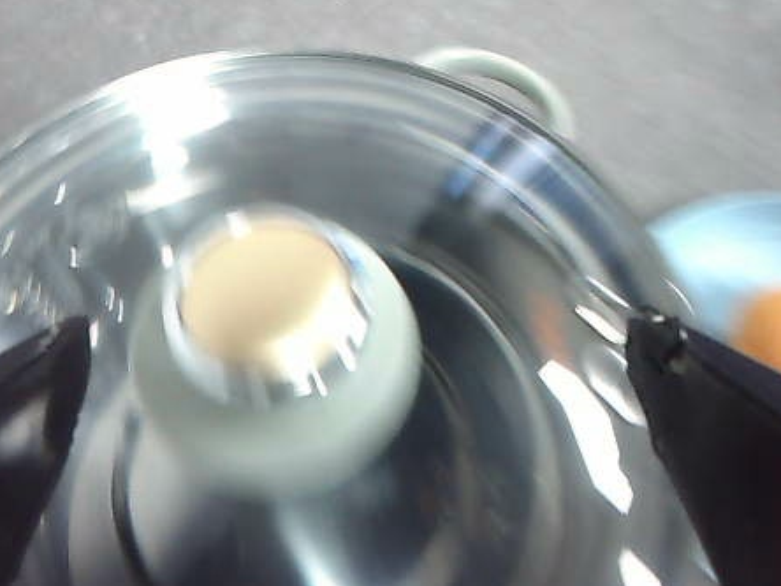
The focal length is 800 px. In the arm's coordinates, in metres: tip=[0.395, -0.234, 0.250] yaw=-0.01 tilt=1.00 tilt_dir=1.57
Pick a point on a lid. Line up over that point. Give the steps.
Lid: at (352, 280)
Where the gripper would land: (368, 554)
Offset right in the image ~ -0.002 m
Offset up in the image ~ 0.033 m
Image right, in the arm's axes = (cos(yaw), sin(yaw)) = (cos(-0.01), sin(-0.01)) = (1.000, -0.010)
Image up, in the arm's axes = (-sin(yaw), cos(yaw)) = (0.010, 1.000)
Move = offset right * image right + offset up * image up = -0.002 * (1.000, -0.010) + 0.033 * (0.010, 1.000) = (-0.002, 0.033) m
Target = tip + move = (0.395, -0.234) + (-0.002, 0.033) = (0.393, -0.201) m
Distance to move = sqrt((-0.002)**2 + 0.033**2) = 0.033 m
Lined up to begin with (within 0.02 m)? 0.033 >= 0.02, so no
